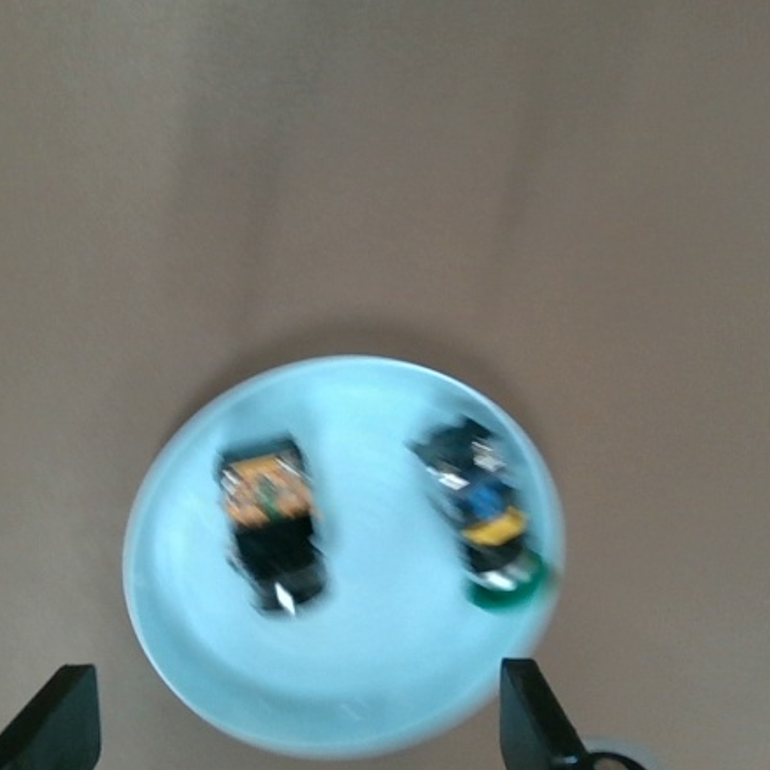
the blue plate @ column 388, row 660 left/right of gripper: right
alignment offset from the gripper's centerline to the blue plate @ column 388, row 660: 1.2 inches right and 2.7 inches down
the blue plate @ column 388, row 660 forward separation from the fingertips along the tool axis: 6.2 inches
